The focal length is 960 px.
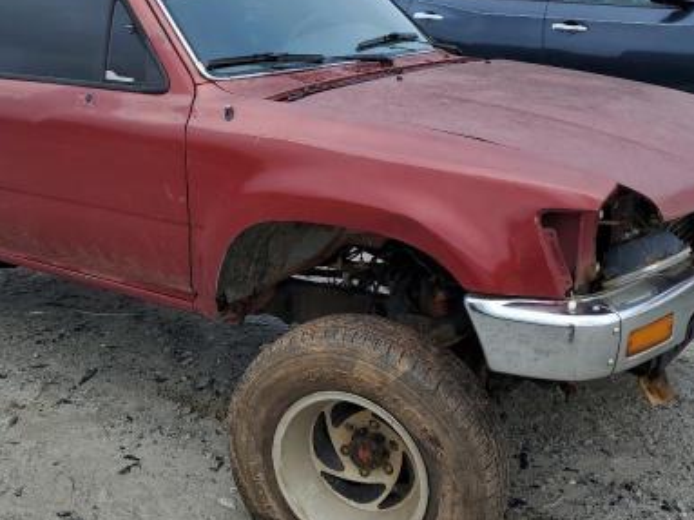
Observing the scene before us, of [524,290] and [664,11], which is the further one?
[664,11]

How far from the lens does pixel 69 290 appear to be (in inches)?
205

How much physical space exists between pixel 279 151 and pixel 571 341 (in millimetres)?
976

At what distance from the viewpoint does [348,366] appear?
8.69ft

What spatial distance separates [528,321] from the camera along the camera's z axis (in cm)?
243

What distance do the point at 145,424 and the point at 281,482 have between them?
1.04 m

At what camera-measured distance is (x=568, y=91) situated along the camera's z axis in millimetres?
3350

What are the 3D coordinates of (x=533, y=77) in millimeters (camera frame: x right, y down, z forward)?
(686, -678, 3600)

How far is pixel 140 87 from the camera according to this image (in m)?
3.11

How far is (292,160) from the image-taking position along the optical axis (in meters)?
2.75

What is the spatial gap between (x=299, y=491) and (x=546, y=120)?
4.37ft

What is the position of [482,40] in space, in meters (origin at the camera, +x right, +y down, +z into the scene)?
(1.03, -1.67, 7.39)

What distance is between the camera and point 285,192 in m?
2.75

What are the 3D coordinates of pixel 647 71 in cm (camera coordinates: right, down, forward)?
(211, -133, 693)

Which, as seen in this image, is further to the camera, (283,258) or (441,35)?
(441,35)

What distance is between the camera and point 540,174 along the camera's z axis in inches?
95.9

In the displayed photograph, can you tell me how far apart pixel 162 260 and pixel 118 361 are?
127 cm

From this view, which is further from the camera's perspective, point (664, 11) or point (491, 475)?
point (664, 11)

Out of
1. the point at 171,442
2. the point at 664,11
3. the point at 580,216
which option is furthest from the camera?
the point at 664,11

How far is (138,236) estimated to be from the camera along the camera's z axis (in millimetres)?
3209

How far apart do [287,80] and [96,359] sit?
1.85 m

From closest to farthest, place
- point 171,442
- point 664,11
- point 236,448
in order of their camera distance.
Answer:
1. point 236,448
2. point 171,442
3. point 664,11

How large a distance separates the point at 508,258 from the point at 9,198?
6.68ft
